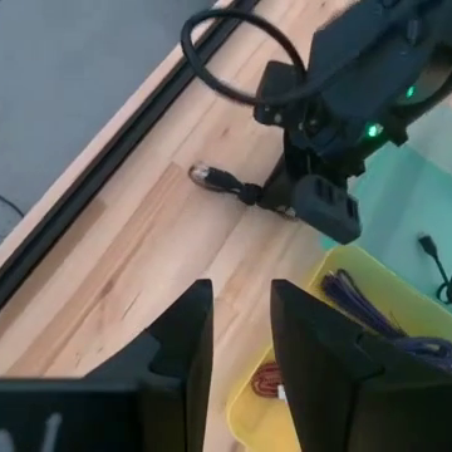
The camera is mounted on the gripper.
Q1. 30 cm forward along the gripper axis — would that still leave it short of the yellow bin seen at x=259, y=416? True or false?
A1. False

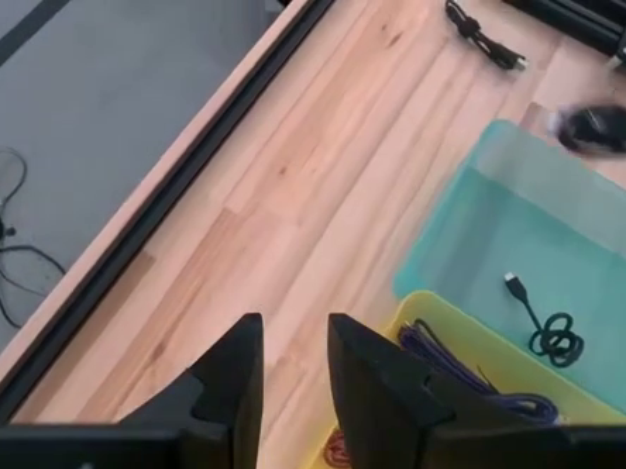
Q2. 10 cm forward along the gripper axis — would that still leave it short of the yellow bin seen at x=484, y=351? True or false?
A2. True

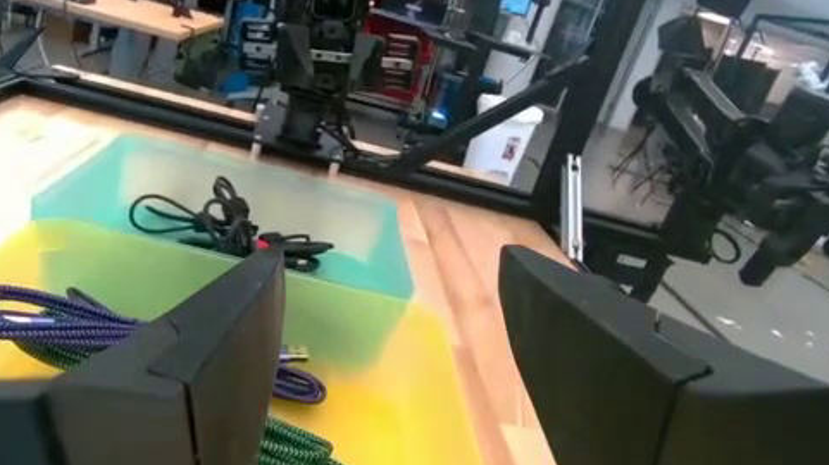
Q3. 8.8 cm forward along the gripper axis — would that still leave it short of the yellow bin seen at x=393, y=421? True or false?
A3. True

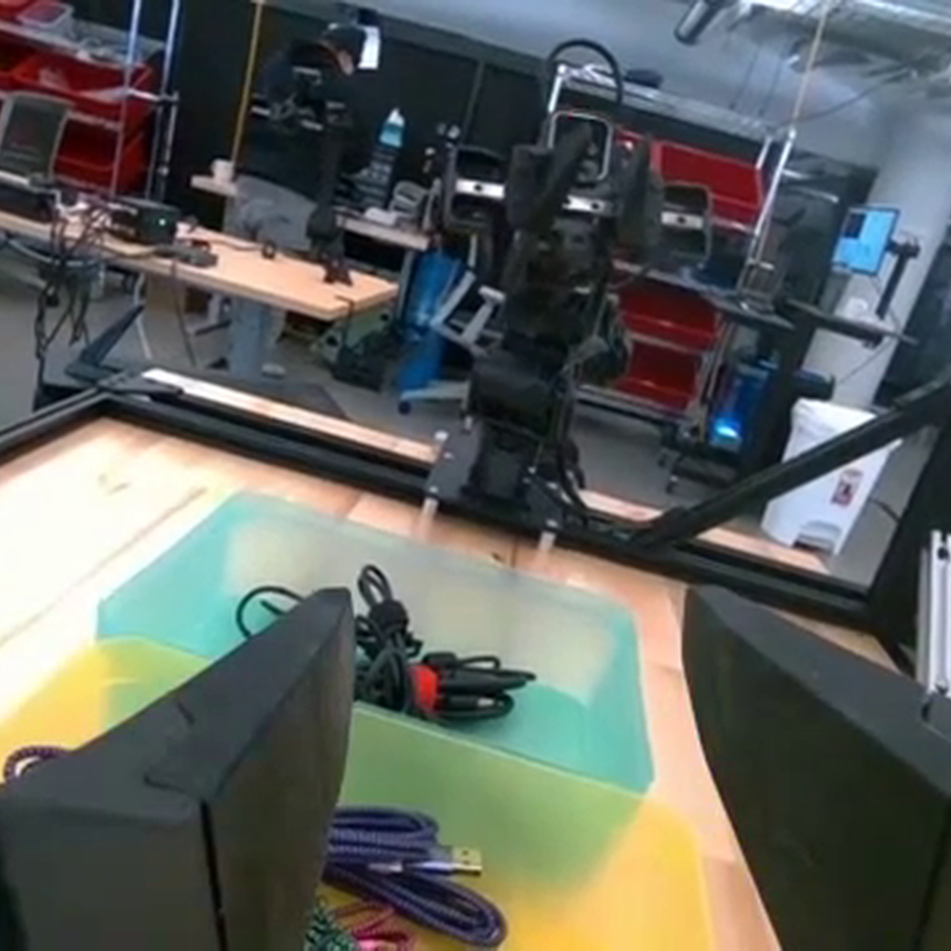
Q4. 25 cm forward along the gripper axis — would that still leave it short of the translucent teal plastic bin seen at x=490, y=608? True or false?
A4. True

